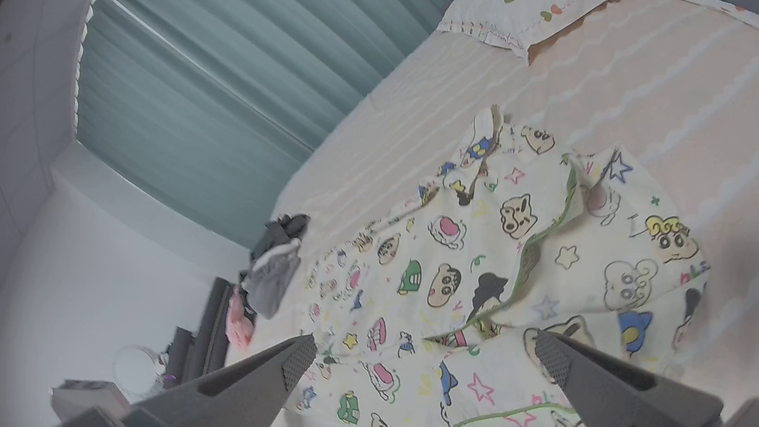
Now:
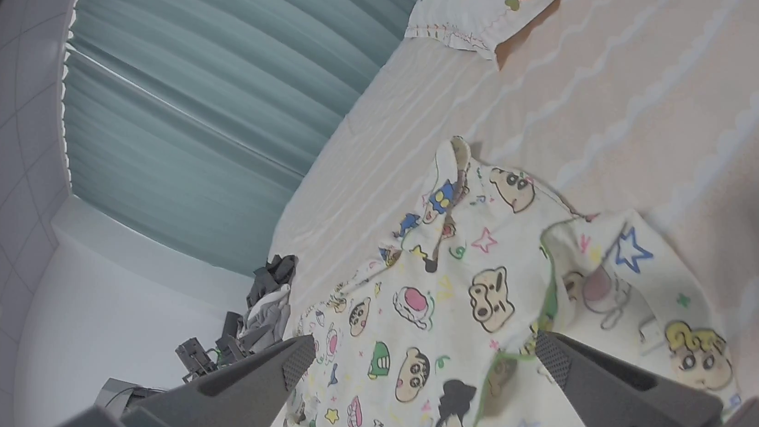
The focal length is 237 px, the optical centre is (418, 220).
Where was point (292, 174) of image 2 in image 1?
[302, 147]
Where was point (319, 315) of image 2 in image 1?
[341, 255]
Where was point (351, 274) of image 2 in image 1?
[384, 214]
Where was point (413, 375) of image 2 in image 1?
[444, 285]
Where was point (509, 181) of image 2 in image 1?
[536, 135]
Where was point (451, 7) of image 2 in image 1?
[493, 9]
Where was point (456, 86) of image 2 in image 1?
[489, 75]
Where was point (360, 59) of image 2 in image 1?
[387, 45]
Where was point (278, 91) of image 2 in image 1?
[303, 63]
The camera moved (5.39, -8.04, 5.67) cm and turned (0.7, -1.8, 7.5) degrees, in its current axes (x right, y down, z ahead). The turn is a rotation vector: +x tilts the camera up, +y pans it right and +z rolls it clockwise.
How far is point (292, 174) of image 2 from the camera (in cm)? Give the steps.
In image 1: (302, 147)
Lens distortion: too large to triangulate
Depth by eye: about 162.3 cm
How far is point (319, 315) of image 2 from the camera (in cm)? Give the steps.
In image 1: (341, 255)
Lens distortion: too large to triangulate
Depth by eye: about 42.4 cm
